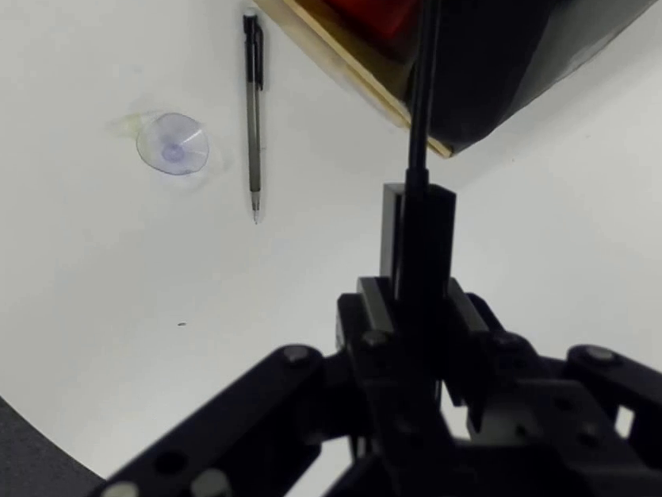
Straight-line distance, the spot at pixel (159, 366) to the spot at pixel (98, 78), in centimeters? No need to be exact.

28

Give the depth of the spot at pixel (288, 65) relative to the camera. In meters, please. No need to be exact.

0.34

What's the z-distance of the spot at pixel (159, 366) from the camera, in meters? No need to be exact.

0.51

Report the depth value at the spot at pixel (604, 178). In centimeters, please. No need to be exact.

39

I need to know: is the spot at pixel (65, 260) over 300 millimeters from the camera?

Yep.

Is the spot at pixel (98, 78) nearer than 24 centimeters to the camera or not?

Nope.

